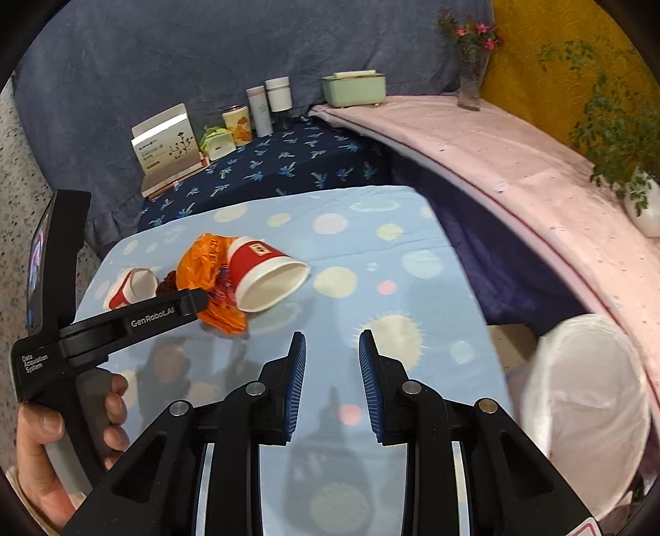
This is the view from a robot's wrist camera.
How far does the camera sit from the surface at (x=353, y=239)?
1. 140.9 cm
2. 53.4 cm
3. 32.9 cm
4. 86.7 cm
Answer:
3
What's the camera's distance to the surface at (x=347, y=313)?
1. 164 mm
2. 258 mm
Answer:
2
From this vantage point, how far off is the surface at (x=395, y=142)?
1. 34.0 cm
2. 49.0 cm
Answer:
2
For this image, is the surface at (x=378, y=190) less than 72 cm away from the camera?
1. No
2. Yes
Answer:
2
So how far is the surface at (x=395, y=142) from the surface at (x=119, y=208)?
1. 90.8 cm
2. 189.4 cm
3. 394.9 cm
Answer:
1
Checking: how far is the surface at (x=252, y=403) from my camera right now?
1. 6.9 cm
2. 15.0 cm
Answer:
1
